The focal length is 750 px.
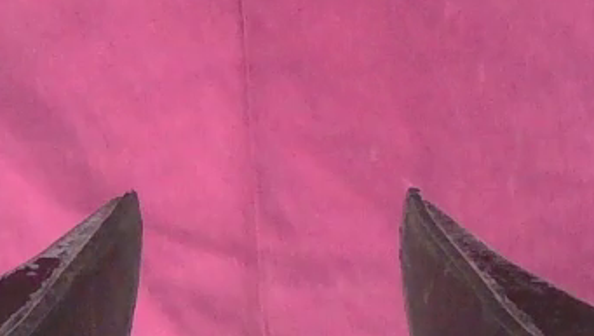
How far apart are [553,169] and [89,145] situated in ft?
0.47

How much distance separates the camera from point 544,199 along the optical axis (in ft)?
0.73

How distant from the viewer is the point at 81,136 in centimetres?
23.8

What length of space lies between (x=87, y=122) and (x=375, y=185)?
0.09 m

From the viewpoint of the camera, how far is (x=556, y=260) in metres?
0.23

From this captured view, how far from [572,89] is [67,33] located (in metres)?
0.15

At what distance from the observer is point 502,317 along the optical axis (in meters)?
0.09

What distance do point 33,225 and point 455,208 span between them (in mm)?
140

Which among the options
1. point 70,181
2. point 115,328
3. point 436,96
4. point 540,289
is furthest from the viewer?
point 70,181

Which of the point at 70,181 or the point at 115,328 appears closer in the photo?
the point at 115,328

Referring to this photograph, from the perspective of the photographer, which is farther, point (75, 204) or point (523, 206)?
point (75, 204)

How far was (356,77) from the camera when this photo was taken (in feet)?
0.71

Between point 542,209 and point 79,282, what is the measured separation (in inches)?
6.26

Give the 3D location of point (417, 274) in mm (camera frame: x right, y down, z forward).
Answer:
(21, 19, 134)

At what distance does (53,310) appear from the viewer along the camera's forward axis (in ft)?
0.30

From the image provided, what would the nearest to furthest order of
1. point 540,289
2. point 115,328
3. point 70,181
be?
point 540,289 < point 115,328 < point 70,181

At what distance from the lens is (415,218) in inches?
5.46

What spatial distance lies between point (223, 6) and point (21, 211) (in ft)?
0.34

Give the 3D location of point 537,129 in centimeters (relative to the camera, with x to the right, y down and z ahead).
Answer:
(6.8, -1.1, 21.5)

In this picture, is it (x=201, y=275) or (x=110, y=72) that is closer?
(x=110, y=72)

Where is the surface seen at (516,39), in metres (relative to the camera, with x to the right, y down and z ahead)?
(0.060, -0.035, 0.206)

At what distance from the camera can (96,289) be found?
113 millimetres

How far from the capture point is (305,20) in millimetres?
212
